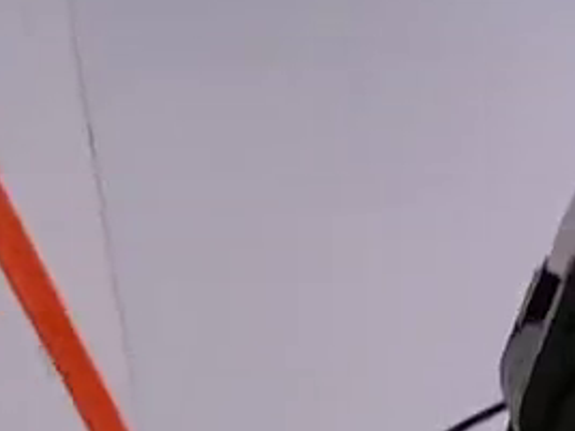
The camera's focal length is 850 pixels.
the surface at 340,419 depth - 883 mm
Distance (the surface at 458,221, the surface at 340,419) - 246 mm
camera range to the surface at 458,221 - 821 mm
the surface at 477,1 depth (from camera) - 776 mm
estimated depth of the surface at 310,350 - 869 mm
